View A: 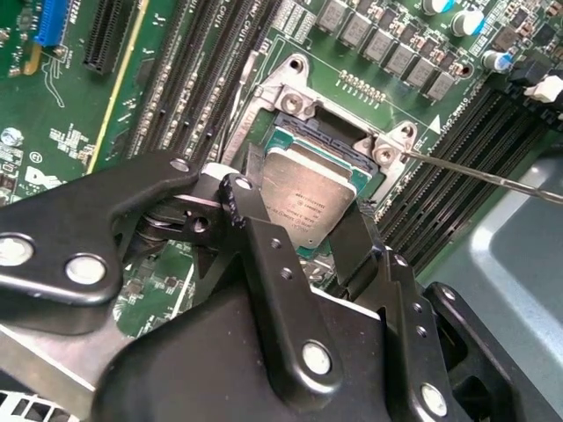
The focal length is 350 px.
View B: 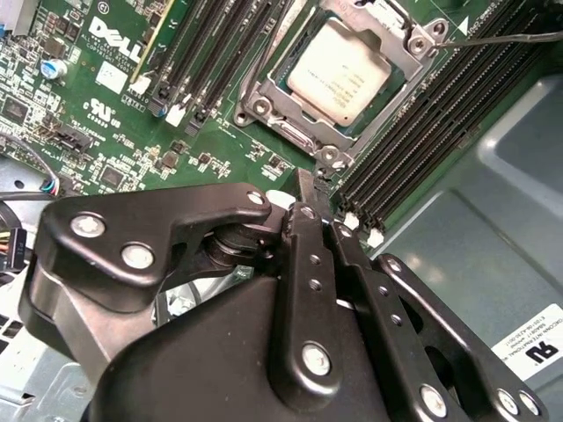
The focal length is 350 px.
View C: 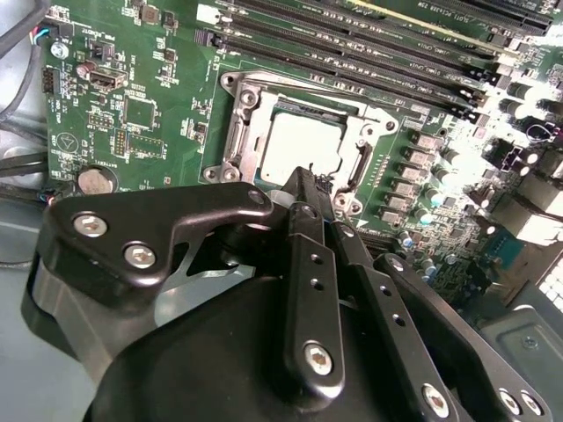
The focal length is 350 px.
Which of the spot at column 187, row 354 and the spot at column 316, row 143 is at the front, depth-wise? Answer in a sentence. Of the two, the spot at column 187, row 354 and the spot at column 316, row 143, the one nearest the camera is the spot at column 187, row 354.
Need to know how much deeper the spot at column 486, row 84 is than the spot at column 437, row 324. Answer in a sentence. Taking the spot at column 437, row 324 as the reference, the spot at column 486, row 84 is farther away by 8.7 cm.
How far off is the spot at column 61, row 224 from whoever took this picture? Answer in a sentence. The camera is separated from the spot at column 61, row 224 by 7.0 cm.
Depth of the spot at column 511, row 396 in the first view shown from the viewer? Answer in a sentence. Looking through the camera, the spot at column 511, row 396 in the first view shown is about 8.6 cm away.
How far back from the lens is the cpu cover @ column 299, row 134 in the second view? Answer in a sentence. The cpu cover @ column 299, row 134 in the second view has a depth from the camera of 19.1 cm.
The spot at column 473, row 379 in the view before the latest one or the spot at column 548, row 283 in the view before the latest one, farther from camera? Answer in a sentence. Of the spot at column 473, row 379 in the view before the latest one and the spot at column 548, row 283 in the view before the latest one, the one with the larger depth is the spot at column 548, row 283 in the view before the latest one.
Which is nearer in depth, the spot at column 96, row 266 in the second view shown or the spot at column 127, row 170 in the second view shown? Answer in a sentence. Comparing the spot at column 96, row 266 in the second view shown with the spot at column 127, row 170 in the second view shown, the nearer to the camera is the spot at column 96, row 266 in the second view shown.
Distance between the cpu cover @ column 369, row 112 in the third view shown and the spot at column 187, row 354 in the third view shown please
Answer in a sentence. Between the cpu cover @ column 369, row 112 in the third view shown and the spot at column 187, row 354 in the third view shown, the distance is 16.7 cm.
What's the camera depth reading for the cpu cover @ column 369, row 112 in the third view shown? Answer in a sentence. Along the camera's viewing axis, the cpu cover @ column 369, row 112 in the third view shown is 19.4 cm out.
